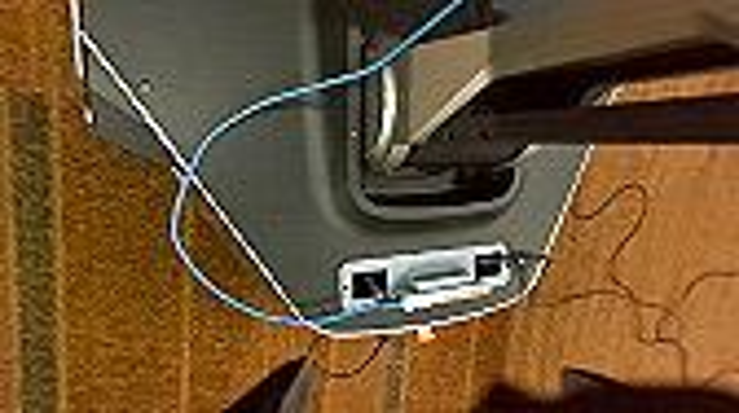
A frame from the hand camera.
### Q: distance between the wooden floor at pixel x=90, y=274 and the surface at x=340, y=384 in cm?
51.7

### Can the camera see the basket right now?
nope

